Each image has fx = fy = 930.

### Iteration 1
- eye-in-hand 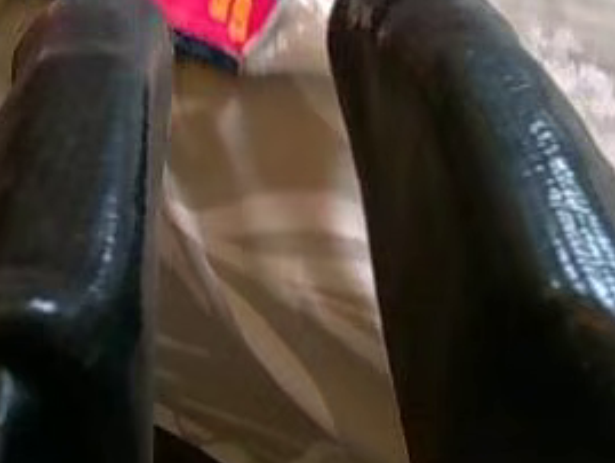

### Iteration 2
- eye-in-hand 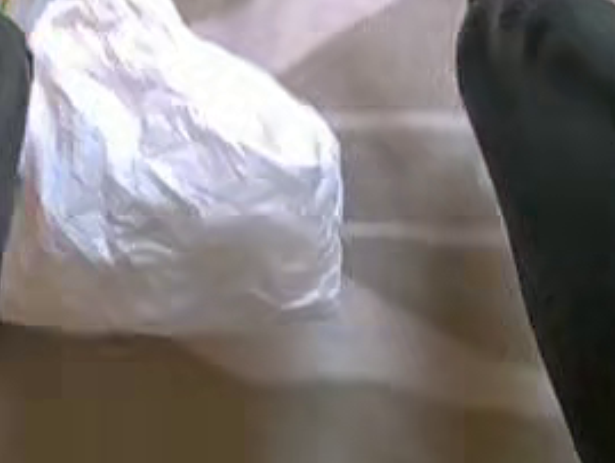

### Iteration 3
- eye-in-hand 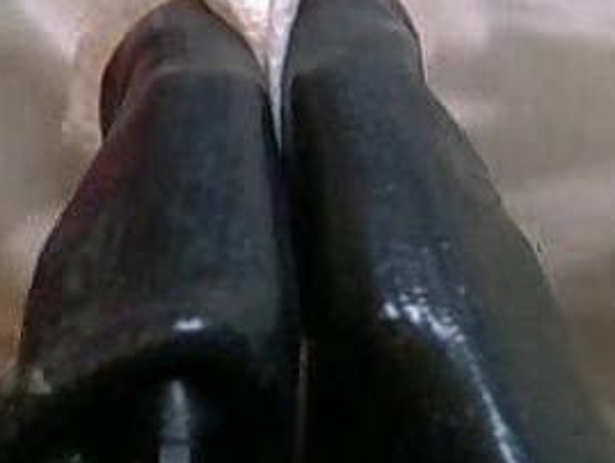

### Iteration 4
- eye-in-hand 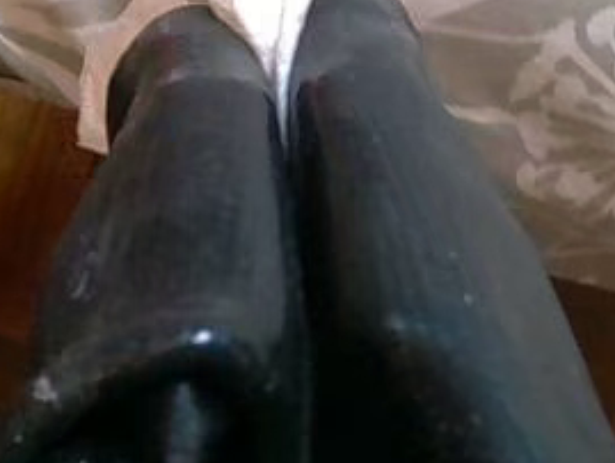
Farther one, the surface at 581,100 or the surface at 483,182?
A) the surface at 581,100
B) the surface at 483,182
A) the surface at 581,100
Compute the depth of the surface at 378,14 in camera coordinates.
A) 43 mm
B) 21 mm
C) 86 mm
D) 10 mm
C) 86 mm
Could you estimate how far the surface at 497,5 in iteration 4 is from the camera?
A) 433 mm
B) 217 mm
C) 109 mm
B) 217 mm
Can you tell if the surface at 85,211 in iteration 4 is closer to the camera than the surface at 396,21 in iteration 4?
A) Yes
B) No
A) Yes
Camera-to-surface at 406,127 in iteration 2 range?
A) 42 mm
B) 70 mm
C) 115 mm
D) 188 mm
C) 115 mm
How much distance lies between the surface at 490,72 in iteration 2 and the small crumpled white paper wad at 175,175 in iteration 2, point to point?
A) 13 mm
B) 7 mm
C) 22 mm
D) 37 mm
D) 37 mm
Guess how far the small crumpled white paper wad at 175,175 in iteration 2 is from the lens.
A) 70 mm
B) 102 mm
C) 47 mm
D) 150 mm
B) 102 mm
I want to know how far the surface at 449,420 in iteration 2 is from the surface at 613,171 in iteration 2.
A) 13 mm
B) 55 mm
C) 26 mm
B) 55 mm
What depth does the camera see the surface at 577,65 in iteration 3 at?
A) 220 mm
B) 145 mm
B) 145 mm
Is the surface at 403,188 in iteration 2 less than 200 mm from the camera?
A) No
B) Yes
B) Yes
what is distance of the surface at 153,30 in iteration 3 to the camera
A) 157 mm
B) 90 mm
B) 90 mm
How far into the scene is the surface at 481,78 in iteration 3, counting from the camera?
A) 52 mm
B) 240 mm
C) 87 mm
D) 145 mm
D) 145 mm
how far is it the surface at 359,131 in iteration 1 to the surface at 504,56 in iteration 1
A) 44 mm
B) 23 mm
B) 23 mm
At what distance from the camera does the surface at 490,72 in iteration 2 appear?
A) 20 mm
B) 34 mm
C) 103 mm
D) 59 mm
C) 103 mm
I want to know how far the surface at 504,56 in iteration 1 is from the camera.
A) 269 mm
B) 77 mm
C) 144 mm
B) 77 mm
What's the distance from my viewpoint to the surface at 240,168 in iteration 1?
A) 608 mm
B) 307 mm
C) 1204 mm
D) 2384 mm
B) 307 mm
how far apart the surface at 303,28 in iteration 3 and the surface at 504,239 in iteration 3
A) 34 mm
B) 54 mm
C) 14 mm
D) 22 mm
A) 34 mm
